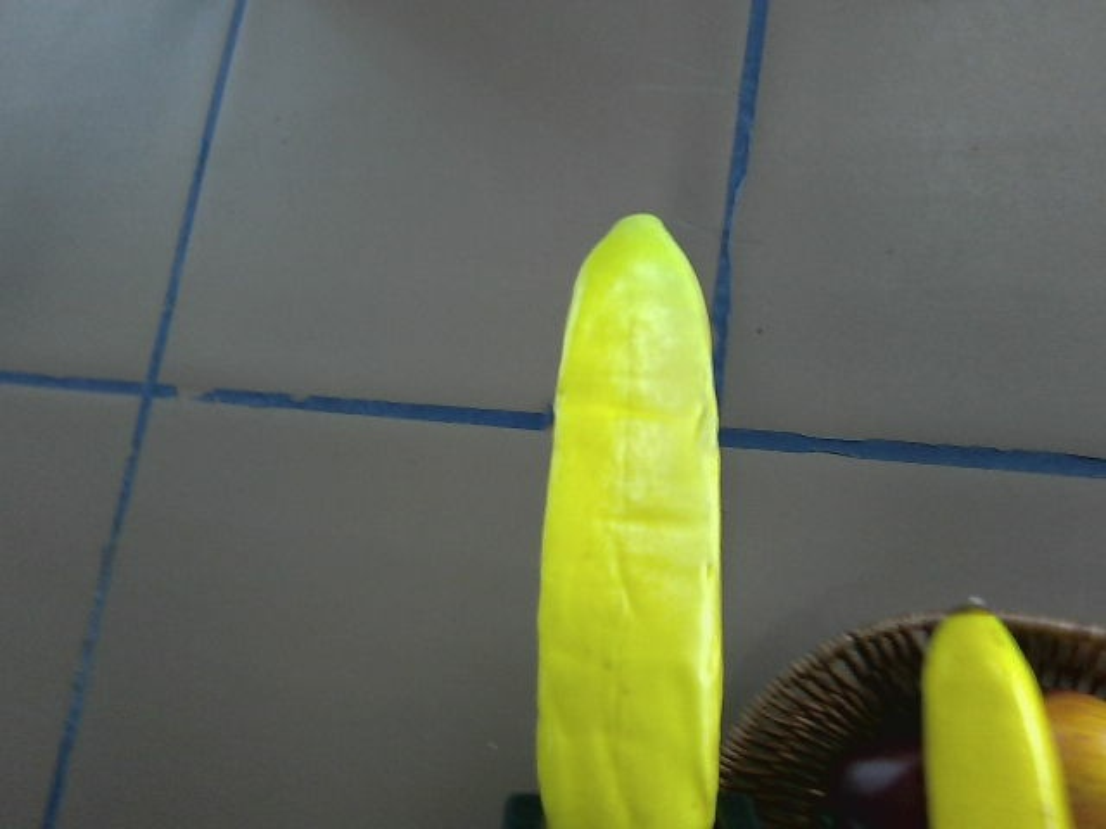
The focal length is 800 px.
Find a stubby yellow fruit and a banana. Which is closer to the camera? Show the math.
Stubby yellow fruit: pixel (1077, 715), depth ≈ 29.2 cm
Banana: pixel (631, 594), depth ≈ 12.2 cm
Compare the depths: 12.2 < 29.2
Closer: banana
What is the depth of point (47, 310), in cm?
62.5
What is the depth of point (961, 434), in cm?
37.4
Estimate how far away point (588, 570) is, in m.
0.125
